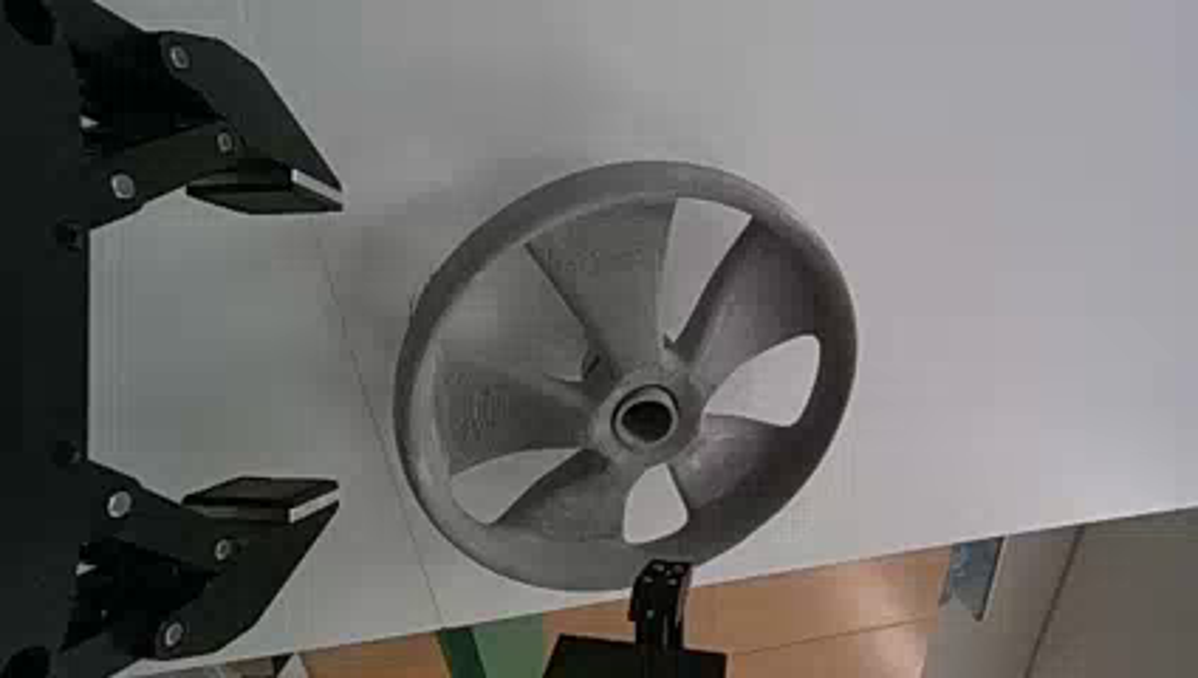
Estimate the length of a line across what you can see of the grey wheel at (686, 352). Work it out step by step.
Actual size: about 26.2 cm
Edge pixels: (399, 445), (848, 300)
Size in pixels = sqrt((848 - 399)^2 + (445 - 300)^2) = 472 px
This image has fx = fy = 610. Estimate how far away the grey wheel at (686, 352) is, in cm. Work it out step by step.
Depth = focal length * actual size / size in pixels = 610 * 26.2 / 472 = 33.9 cm
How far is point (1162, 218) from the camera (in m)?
0.47
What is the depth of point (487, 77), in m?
0.37
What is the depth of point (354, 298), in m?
0.43
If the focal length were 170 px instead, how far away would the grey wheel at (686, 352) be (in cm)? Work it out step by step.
Depth = focal length * actual size / size in pixels = 170 * 26.2 / 472 = 9.4 cm
